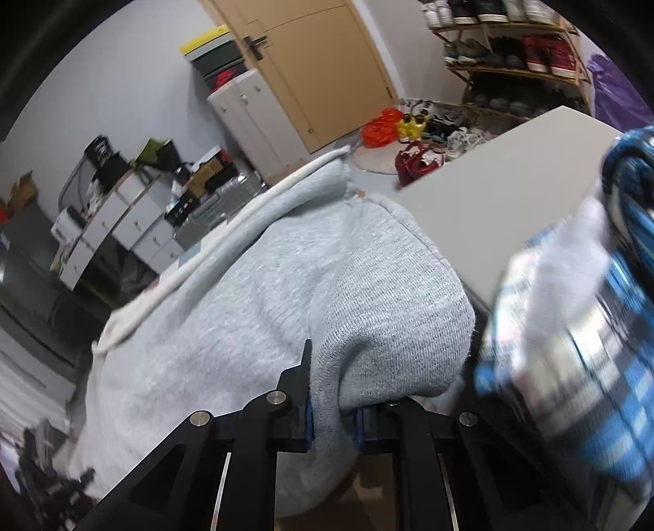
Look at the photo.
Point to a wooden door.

[319, 69]

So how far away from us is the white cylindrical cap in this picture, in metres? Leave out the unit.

White cylindrical cap not visible.

